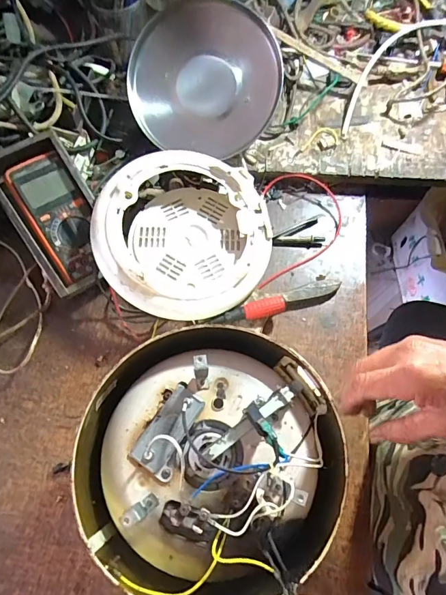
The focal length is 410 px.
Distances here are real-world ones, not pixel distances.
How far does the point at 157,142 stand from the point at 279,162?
0.608 feet

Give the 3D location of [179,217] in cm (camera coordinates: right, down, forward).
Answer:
(-6.2, -11.4, 57.9)

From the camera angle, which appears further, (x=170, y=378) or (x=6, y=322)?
(x=6, y=322)

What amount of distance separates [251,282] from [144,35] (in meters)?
0.372

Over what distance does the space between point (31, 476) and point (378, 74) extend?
77.3 centimetres

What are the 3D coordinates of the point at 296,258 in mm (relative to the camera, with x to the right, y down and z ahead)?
(108, -56, 598)

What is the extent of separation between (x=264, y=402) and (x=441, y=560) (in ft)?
0.603

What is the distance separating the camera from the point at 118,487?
368 millimetres

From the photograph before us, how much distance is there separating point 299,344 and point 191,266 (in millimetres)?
180

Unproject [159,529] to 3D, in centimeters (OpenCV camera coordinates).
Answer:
(-5.7, 20.7, 35.9)

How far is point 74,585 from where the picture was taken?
17.51 inches

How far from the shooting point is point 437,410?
0.321 metres

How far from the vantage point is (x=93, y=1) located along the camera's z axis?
632 mm

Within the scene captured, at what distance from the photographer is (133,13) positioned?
627mm

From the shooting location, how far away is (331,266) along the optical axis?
59.1cm

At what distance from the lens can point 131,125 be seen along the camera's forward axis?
609 millimetres

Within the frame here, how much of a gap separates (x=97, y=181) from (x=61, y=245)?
0.487 ft

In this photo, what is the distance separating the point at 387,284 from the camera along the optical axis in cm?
138.0

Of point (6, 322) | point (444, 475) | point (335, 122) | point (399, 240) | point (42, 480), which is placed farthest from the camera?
point (399, 240)

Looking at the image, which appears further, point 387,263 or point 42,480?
point 387,263

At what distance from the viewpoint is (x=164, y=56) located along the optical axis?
1.897 feet

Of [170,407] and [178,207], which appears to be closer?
[170,407]

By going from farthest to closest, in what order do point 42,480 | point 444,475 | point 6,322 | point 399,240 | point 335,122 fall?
point 399,240
point 335,122
point 6,322
point 42,480
point 444,475
